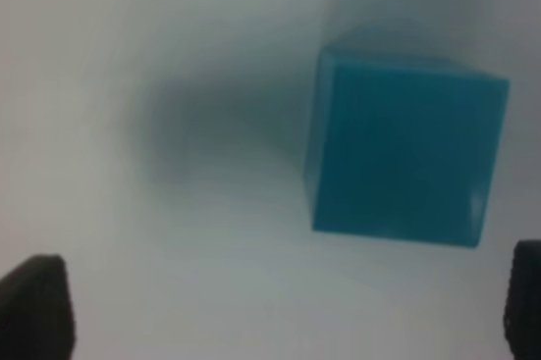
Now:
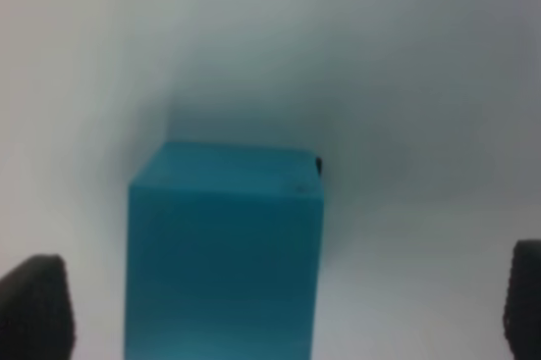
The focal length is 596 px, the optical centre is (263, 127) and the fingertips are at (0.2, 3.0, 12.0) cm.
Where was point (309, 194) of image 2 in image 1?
[493, 78]
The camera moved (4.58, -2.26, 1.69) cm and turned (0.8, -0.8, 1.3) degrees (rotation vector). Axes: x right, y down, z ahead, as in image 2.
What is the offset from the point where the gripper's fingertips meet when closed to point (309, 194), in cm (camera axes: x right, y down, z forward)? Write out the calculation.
Same point in image 1: (493, 78)
Lens distortion: small
Without the rotation = (493, 78) rotated by (-0.8, 0.8, -1.3) degrees = (501, 81)
Disparity in x = 501 - 309 = 192 px
Pixels from centre = 501 - 263 = 238 px
Depth = (focal length × move right - pixels from centre × move ahead) / disparity = (596 × 4.58 - 238 × 1.69) / 192 = (2729.68 - 402.22) / 192 = 2327.46 / 192 = 12.1 cm
Right of the camera = (x - centre x) × depth / focal length = (309 - 263) × 12.1 / 596 = 0.9 cm
Down from the camera = (y - centre y) × depth / focal length = (194 - 127) × 12.1 / 596 = 1.4 cm
From the fingertips = (right, down, depth) - fingertips = (0.9, 1.4, 12.1) - (0.2, 3.0, 12.0) = (0.7, -1.6, 0.1) cm
Would the fingertips close on that exact spot? maybe
